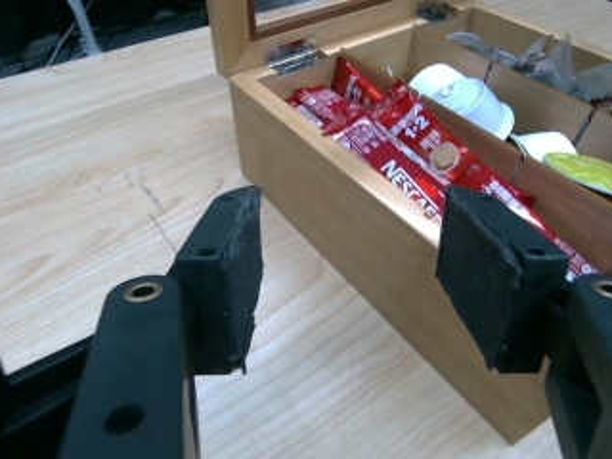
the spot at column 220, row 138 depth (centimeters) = 33
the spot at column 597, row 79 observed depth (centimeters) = 24
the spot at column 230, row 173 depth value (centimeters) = 30
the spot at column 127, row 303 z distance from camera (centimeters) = 7
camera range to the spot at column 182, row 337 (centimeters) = 6
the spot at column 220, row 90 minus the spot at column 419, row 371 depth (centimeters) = 18
